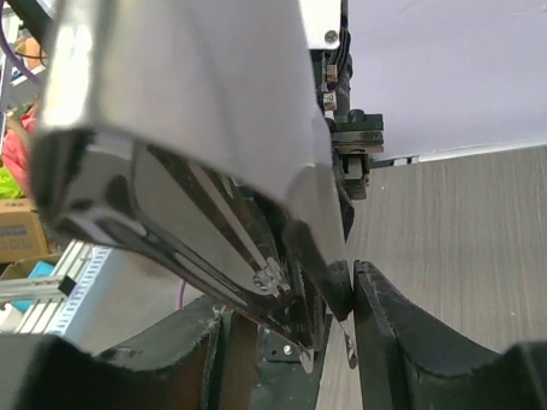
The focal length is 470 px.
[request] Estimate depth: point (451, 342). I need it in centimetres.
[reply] 7.7
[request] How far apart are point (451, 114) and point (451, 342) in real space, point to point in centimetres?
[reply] 71.3
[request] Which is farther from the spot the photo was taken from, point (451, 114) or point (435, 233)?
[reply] point (451, 114)
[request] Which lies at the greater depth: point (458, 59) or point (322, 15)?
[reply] point (458, 59)
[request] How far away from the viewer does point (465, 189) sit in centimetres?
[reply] 64.6
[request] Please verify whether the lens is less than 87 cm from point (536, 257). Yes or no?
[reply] yes
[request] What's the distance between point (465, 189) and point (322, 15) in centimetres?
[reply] 52.7
